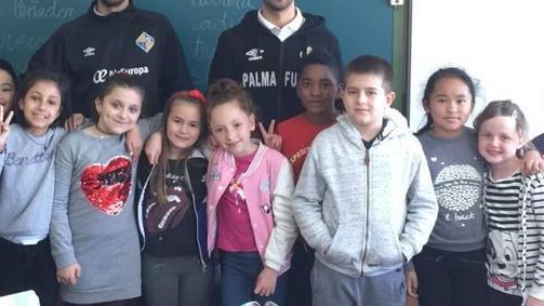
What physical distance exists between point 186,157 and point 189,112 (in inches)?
6.6

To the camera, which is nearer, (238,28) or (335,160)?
(335,160)

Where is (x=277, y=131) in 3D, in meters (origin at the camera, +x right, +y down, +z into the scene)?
(0.02, -0.08, 2.93)

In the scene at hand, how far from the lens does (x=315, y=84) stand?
285 cm

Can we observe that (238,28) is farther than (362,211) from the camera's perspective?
Yes

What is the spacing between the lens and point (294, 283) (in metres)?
2.95

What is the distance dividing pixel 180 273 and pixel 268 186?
455 mm

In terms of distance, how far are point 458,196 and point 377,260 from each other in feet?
1.34

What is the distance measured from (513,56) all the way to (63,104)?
6.52 ft

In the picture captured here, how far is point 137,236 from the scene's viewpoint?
8.90 feet

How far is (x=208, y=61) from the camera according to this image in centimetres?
347

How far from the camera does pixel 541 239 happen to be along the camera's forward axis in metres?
2.68

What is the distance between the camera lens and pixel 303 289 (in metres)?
2.95

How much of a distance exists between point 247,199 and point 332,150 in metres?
0.35

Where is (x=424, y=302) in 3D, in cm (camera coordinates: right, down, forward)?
(56, 55, 287)

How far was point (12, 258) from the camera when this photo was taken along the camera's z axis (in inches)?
105

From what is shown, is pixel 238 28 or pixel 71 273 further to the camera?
pixel 238 28

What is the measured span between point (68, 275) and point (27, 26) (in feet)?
4.45

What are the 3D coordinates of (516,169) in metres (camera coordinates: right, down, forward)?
(0.86, 0.05, 2.75)

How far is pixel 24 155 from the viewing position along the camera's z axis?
265 cm

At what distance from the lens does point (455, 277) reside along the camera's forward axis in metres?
2.83
